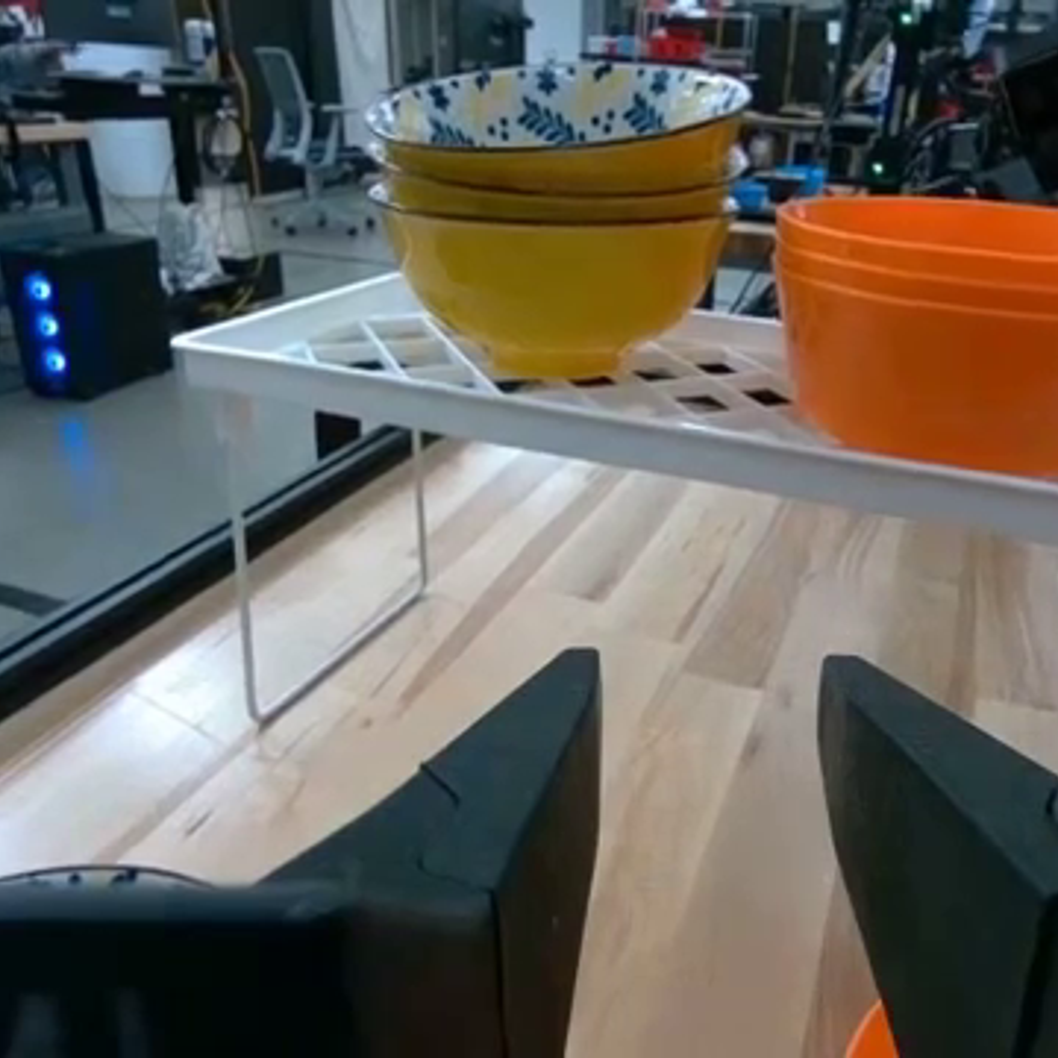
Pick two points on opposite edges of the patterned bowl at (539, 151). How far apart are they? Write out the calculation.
Physical size: about 10.7 cm
Opposite edges: (371, 127), (736, 127)
Size in pixels = 736 - 371 = 365 px
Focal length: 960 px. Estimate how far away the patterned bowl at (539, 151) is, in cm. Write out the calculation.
Depth = focal length * physical size / size in pixels = 960 * 10.7 / 365 = 28.1 cm
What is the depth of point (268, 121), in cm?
407.2
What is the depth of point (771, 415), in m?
0.30
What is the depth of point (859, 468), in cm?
24.5
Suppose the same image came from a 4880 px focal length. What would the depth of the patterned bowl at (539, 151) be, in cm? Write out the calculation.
Depth = focal length * physical size / size in pixels = 4880 * 10.7 / 365 = 143.1 cm
